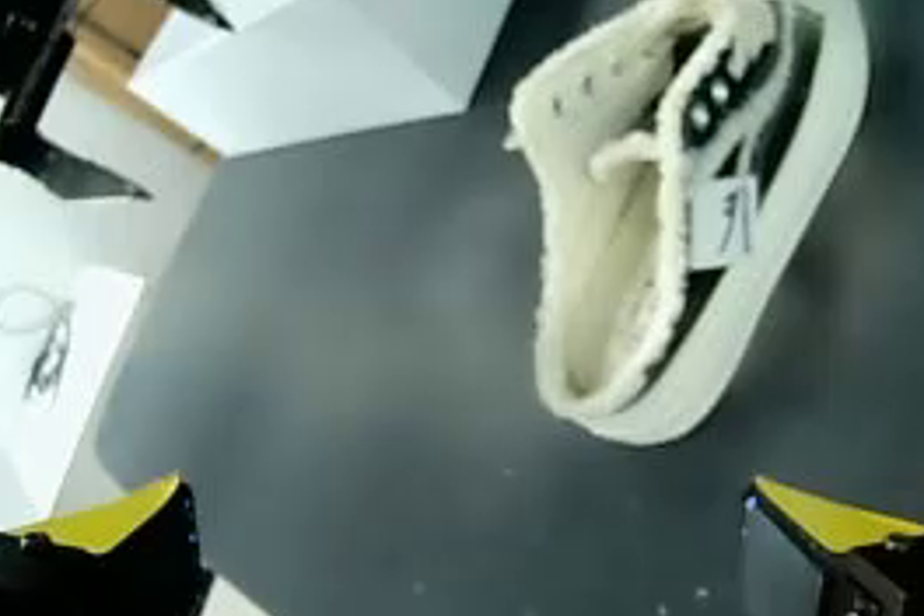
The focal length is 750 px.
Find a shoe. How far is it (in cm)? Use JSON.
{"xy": [684, 138], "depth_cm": 26.4}
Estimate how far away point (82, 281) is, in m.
1.396
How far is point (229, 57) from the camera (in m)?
0.569
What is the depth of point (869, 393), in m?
0.254
